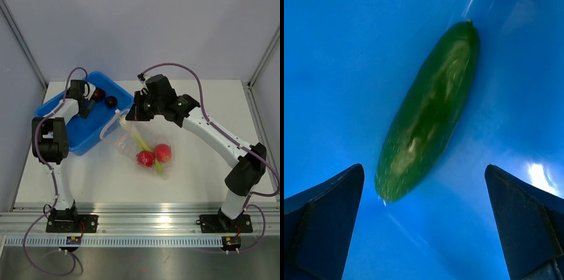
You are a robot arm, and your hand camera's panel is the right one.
> the cucumber near <428, 111>, width
a: 45 mm
b: 12 mm
c: 86 mm
d: 23 mm
a
> Depth reading at the cucumber near <428, 111>?
a: 164 mm
b: 81 mm
c: 332 mm
a
> From end to end, how long is the cucumber near <428, 111>?
a: 741 mm
b: 445 mm
c: 267 mm
d: 160 mm
d
